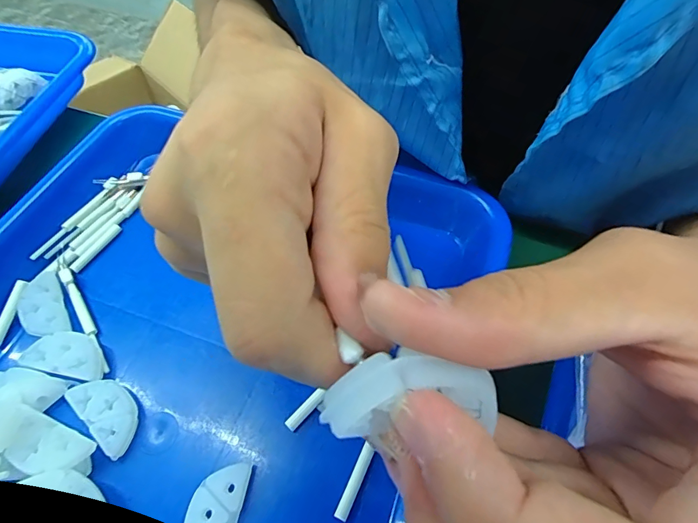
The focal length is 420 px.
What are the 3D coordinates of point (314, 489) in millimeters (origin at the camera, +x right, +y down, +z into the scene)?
(-14, 94, 172)

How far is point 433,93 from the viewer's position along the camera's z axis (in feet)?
0.591

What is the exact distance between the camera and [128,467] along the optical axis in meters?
0.176

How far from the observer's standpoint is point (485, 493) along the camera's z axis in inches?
2.46

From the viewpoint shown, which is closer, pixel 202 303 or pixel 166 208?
pixel 166 208

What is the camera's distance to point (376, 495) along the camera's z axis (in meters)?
0.170

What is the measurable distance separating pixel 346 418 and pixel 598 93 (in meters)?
0.137

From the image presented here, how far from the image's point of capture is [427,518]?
0.073 m

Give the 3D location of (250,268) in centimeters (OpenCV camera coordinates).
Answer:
(-2.0, 0.1, 8.5)

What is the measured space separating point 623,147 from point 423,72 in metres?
0.089

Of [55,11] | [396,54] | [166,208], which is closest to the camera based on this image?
[166,208]

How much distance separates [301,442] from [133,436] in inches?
2.90

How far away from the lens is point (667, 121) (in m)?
0.157

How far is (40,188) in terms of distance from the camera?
0.227 meters

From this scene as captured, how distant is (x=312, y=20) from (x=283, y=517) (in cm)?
21.4

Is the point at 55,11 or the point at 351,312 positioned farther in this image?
the point at 55,11

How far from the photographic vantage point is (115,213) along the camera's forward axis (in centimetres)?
24.4

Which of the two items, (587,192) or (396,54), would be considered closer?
(396,54)

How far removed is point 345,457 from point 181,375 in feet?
0.281

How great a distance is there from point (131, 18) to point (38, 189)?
1753 millimetres

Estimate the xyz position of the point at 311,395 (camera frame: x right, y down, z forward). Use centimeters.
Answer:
(-1.7, 6.1, 19.0)

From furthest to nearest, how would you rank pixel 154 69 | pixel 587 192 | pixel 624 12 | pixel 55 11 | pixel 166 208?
pixel 55 11, pixel 154 69, pixel 587 192, pixel 624 12, pixel 166 208

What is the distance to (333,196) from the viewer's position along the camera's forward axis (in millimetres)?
107
